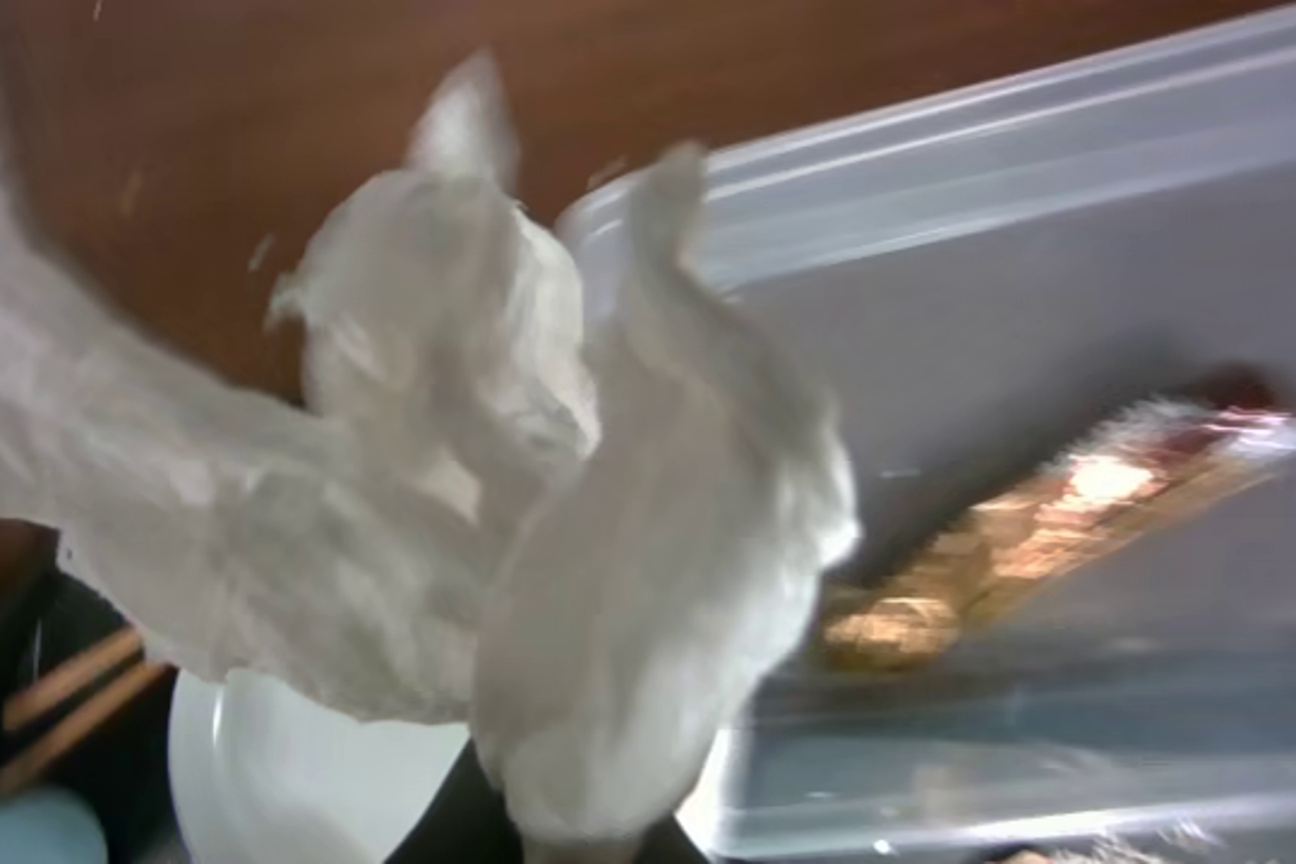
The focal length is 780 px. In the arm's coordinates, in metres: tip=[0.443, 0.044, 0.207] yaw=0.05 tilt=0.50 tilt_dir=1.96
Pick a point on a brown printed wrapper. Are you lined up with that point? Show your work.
Brown printed wrapper: at (1182, 452)
Going straight down, the gripper lands at: (647, 542)
Offset right in the image ≈ 0.179 m
Offset up in the image ≈ 0.035 m
Image right, in the arm's axes = (cos(yaw), sin(yaw)) = (cos(0.05), sin(0.05)) = (0.999, 0.050)
Image up, in the arm's axes = (-sin(yaw), cos(yaw)) = (-0.050, 0.999)
Move = offset right · image right + offset up · image up = 0.179 · (0.999, 0.050) + 0.035 · (-0.050, 0.999) = (0.177, 0.044) m
Target = tip + move = (0.443, 0.044) + (0.177, 0.044) = (0.620, 0.088) m
Length of the move = √(0.177² + 0.044²) = 0.182 m
Lined up (within 0.02 m)? 0.182 ≥ 0.02, so no
